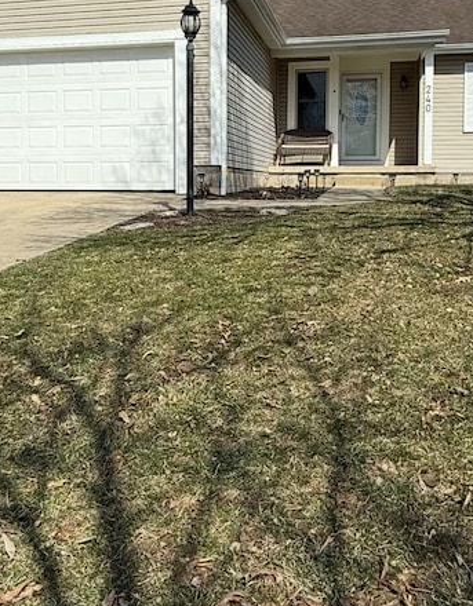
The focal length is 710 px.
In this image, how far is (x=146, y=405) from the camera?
126 inches

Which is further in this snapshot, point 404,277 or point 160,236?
point 160,236

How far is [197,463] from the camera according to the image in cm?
278

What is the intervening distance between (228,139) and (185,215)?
321 centimetres

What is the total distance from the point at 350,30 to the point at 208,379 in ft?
38.3

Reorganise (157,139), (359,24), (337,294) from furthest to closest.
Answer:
(359,24) → (157,139) → (337,294)

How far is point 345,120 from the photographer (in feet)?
49.3

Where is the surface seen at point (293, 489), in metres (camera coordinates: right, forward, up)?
(0.20, 2.60, -0.64)

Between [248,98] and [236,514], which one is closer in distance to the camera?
[236,514]

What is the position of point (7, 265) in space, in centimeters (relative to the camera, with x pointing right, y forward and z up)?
(-183, 560, 31)

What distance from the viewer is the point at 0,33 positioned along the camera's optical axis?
34.7ft

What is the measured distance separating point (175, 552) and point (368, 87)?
14.0 meters

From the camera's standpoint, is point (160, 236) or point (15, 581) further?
point (160, 236)

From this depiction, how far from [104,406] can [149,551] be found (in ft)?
3.17

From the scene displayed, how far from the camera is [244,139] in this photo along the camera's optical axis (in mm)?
11818

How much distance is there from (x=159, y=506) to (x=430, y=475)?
0.97 m

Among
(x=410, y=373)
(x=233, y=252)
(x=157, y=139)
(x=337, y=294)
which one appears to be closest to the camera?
(x=410, y=373)

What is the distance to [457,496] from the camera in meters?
2.56

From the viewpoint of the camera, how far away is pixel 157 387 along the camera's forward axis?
3340 mm

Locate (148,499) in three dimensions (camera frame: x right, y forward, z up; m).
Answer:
(-0.31, 2.59, -0.68)

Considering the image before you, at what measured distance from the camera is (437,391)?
10.5ft

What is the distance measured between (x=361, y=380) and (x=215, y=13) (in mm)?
8014

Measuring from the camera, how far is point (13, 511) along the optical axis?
2.56 meters
